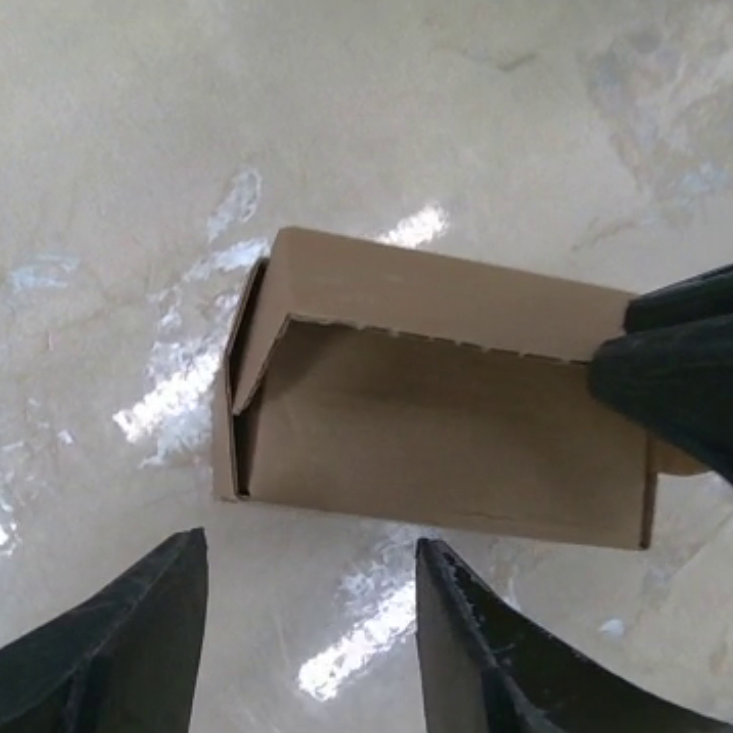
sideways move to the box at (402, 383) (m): 0.020 right
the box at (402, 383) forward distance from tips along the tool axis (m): 0.054
